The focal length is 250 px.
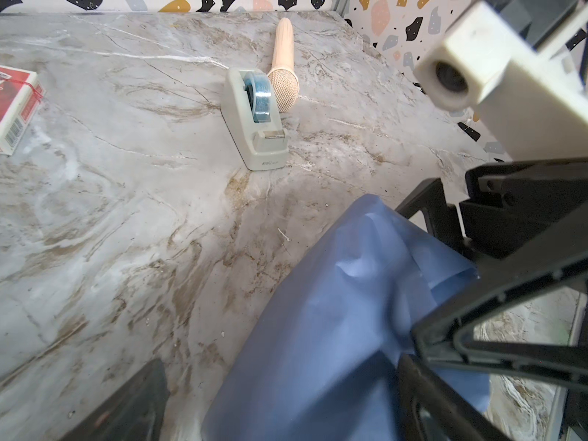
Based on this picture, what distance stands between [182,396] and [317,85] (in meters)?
0.45

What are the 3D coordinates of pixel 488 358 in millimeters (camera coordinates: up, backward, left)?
(-47, -90, -70)

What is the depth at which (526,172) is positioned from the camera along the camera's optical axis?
12.8cm

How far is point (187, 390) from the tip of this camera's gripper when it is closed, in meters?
0.12

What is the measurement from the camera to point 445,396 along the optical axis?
2.72 inches

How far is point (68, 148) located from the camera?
23.5cm

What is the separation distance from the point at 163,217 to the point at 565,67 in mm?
272

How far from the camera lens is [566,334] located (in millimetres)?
335

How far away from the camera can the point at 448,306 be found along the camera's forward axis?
0.09 metres

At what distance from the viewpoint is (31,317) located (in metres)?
0.16

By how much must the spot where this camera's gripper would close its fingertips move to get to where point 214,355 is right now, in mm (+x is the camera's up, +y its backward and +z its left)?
(-45, -98, 59)

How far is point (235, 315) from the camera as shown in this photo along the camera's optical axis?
0.21m

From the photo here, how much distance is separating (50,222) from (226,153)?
6.89 inches

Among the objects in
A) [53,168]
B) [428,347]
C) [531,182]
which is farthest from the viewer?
[53,168]

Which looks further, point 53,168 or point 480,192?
point 53,168

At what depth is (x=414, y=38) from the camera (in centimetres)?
60.0

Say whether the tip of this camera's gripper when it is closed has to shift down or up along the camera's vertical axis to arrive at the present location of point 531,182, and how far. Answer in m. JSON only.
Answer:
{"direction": "up", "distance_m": 0.072}

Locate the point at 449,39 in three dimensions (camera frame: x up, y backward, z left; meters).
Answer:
(0.072, -0.113, -0.066)

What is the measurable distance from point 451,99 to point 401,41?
0.62 m

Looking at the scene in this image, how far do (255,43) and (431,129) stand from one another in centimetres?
35.6

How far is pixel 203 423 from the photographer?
0.532 feet

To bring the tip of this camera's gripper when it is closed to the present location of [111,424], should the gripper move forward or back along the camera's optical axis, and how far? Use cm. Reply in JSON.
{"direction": "back", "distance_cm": 3.0}

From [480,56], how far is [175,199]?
0.24m

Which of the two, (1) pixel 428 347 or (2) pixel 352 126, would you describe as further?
(2) pixel 352 126

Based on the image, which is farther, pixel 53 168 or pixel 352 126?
pixel 352 126

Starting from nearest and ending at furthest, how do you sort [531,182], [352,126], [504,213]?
[531,182] < [504,213] < [352,126]

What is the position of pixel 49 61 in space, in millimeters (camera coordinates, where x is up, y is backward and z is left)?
(171, -281, 281)
